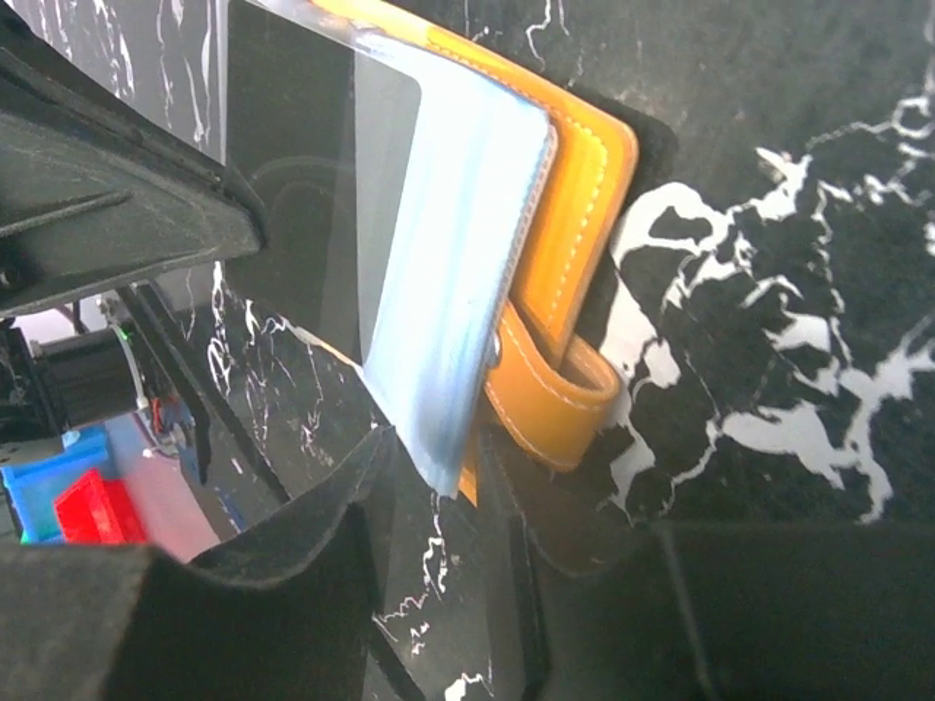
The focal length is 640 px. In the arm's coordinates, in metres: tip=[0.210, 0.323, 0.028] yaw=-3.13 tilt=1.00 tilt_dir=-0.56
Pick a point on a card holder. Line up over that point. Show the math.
Card holder: at (552, 380)
Going straight down, the gripper lands at: (435, 438)
Gap right in the image ≈ 0.031 m
Gap up in the image ≈ 0.026 m
Image right, in the arm's axes = (cos(yaw), sin(yaw)) = (cos(-3.13), sin(-3.13)) = (-1.000, -0.012)
Image up, in the arm's axes = (-sin(yaw), cos(yaw)) = (0.012, -1.000)
Move = gap right * image right + gap up * image up = 0.031 * (-1.000, -0.012) + 0.026 * (0.012, -1.000) = (-0.031, -0.026) m
New position = tip + move = (0.210, 0.323) + (-0.031, -0.026) = (0.179, 0.297) m
Distance to move = sqrt((-0.031)^2 + (-0.026)^2) = 0.040 m
Already lined up (within 0.02 m)? 0.040 >= 0.02, so no
